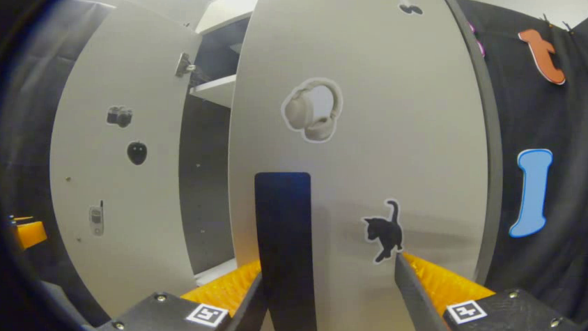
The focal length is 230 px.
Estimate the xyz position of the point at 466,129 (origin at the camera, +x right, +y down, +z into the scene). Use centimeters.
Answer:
(15.2, -3.8, 15.3)

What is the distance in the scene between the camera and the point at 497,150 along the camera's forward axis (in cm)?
15.0

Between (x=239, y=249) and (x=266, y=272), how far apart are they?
3.1 centimetres

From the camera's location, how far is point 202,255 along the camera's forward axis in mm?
407

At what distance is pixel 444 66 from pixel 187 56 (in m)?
0.42

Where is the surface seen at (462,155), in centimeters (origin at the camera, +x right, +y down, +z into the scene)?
(14.5, -1.1, 15.2)

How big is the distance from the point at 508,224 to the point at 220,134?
79.4cm

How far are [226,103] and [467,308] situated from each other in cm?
53.7

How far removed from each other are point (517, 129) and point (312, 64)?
60.7 centimetres

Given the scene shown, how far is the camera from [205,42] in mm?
386

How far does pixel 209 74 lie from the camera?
0.42 m

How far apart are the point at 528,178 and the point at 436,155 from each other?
1.776 ft

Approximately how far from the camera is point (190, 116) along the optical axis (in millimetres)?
404

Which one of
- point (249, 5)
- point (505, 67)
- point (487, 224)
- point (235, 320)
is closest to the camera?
point (235, 320)

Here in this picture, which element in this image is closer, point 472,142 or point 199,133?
point 472,142

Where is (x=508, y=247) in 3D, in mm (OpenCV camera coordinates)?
(588, 276, 365)

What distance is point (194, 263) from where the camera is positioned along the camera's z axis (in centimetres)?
38.3

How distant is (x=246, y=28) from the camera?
36.9 cm

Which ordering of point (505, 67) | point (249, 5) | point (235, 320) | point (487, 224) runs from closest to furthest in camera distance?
point (235, 320) < point (487, 224) < point (249, 5) < point (505, 67)

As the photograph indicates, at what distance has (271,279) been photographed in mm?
121

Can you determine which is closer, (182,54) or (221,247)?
(182,54)

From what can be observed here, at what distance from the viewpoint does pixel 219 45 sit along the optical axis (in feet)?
1.41
